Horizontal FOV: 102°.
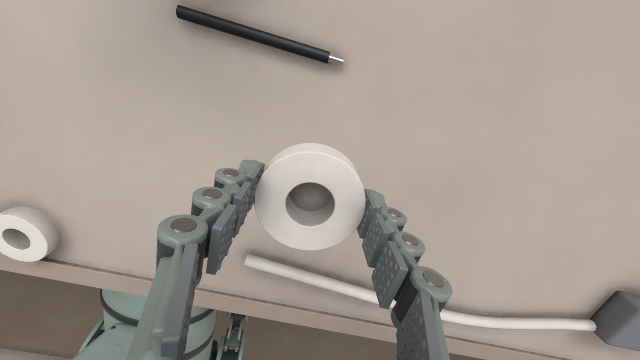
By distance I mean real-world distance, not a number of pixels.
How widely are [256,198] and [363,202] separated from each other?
0.199 feet

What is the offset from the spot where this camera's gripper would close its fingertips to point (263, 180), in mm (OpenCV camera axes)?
(-25, -14, -6)

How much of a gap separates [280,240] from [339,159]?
62 mm

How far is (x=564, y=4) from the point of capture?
0.221 meters

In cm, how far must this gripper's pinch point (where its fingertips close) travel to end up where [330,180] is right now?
1.9

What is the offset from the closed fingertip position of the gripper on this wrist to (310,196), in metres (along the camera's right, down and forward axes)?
(-0.001, -0.003, 0.018)

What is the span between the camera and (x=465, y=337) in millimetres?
387

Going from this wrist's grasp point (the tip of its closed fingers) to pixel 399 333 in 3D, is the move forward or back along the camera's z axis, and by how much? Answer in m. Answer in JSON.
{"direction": "back", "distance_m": 0.056}

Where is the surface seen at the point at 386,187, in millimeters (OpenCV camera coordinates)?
(74, 8, 288)

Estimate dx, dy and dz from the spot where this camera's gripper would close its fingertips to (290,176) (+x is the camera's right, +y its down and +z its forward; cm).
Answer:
(-1.1, -1.6, -0.7)

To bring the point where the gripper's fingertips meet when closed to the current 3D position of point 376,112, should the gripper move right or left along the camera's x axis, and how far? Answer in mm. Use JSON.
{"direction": "right", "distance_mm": 61}

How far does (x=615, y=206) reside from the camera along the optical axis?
0.983 feet

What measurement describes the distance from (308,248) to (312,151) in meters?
0.062

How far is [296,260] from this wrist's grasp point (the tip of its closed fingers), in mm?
200

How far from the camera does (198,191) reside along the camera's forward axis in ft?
0.350

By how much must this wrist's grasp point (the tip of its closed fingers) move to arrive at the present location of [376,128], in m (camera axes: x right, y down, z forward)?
(0.062, -0.066, 0.113)

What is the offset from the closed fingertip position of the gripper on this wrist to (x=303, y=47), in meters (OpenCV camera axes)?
(-0.009, -0.128, 0.075)

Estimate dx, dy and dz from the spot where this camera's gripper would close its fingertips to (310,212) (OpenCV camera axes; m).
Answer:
(-0.001, 0.007, 0.021)

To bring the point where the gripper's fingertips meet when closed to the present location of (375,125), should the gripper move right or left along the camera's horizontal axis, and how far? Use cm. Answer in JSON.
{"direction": "right", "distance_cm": 6.1}

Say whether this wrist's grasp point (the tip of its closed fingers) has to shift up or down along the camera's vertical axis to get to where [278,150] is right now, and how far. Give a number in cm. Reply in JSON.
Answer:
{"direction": "up", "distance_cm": 4.5}
